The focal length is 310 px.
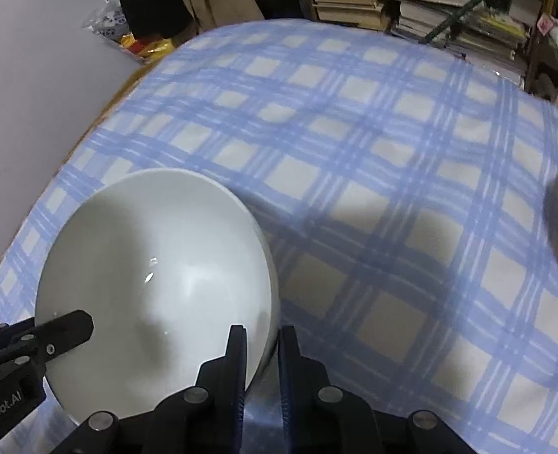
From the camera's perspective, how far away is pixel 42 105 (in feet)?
2.43

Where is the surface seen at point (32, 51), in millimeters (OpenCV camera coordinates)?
(-748, -580, 617)

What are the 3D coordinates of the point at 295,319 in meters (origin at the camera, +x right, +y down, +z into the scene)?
(0.009, 0.050, 0.162)

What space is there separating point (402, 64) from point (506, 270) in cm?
20.0

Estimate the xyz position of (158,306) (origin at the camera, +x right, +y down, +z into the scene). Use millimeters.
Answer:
(-75, 48, 177)

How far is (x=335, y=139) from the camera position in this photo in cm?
21.6

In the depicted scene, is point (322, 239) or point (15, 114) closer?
point (322, 239)

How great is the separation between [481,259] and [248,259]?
0.13 metres

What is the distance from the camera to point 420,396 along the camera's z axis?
12.8 cm

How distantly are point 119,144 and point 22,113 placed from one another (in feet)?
2.71

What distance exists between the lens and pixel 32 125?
0.74 m

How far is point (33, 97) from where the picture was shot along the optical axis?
0.70m

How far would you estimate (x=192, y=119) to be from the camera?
258 millimetres

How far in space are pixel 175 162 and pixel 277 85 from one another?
4.52 inches

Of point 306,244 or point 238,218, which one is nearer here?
point 238,218

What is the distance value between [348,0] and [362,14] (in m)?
0.06

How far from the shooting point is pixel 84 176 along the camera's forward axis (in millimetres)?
279

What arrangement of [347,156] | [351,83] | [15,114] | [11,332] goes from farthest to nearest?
[15,114] > [351,83] > [347,156] > [11,332]

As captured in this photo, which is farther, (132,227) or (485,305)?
(132,227)

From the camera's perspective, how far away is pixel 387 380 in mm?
135

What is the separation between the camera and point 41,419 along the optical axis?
16.0cm

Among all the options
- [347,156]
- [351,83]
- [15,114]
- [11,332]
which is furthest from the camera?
[15,114]

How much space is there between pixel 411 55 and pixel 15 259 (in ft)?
1.58
